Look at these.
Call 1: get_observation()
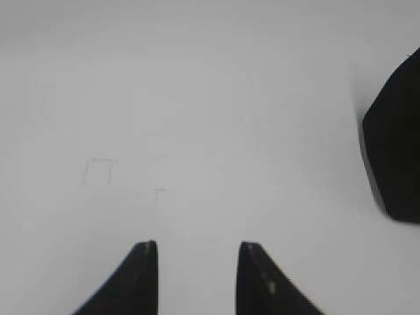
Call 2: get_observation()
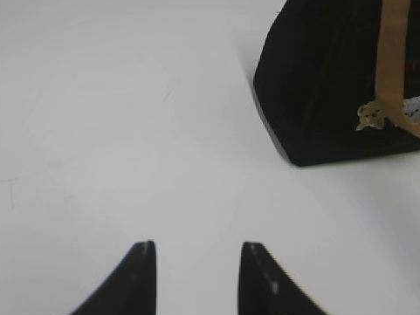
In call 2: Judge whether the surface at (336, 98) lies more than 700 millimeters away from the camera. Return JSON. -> {"estimate": false}
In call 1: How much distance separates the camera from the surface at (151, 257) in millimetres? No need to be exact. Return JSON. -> {"estimate_mm": 106}
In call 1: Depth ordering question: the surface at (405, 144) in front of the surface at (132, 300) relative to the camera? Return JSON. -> {"estimate": false}
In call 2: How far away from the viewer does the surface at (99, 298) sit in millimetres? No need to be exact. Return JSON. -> {"estimate_mm": 85}
